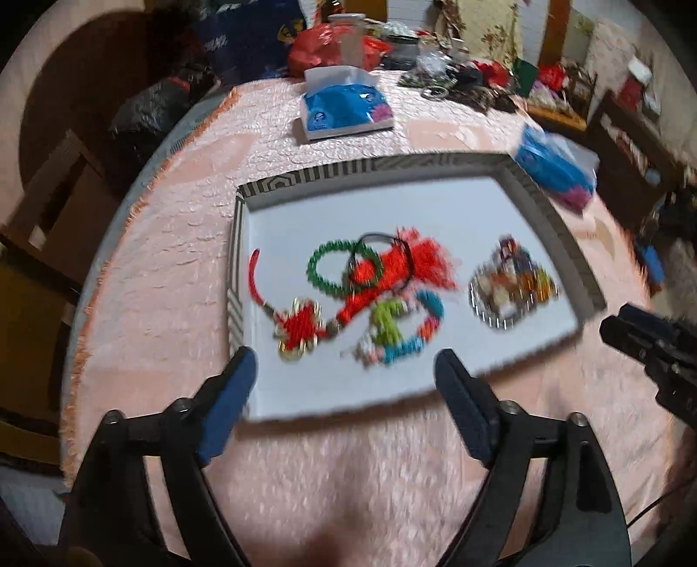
<question>Compute the depth difference, the blue tissue pack at pixel <344, 109> minus the red knot ornament at pixel <301, 327>.</question>
<answer>12.1 cm</answer>
<question>Compute the depth difference, pixel <253, 222> minus the red tassel at pixel <427, 262>.</question>
<answer>3.7 cm</answer>
<question>Compute the depth difference, pixel <292, 302> minus the pink tablecloth at pixel <349, 480>.</question>
<answer>6.6 cm</answer>
<question>Compute the depth difference, pixel <179, 130> minus the tray at pixel <305, 179>.</question>
<answer>18.6 cm</answer>
<question>From where this photo was taken, how far away is pixel <213, 229>?</question>
<answer>27.4 cm</answer>
<question>which of pixel <553, 199> and pixel <381, 128> does the camera see from farther away</question>
<answer>Pixel <381, 128></answer>
<question>Depth estimate for pixel <486, 158>, please.</question>
<answer>27.1 cm</answer>
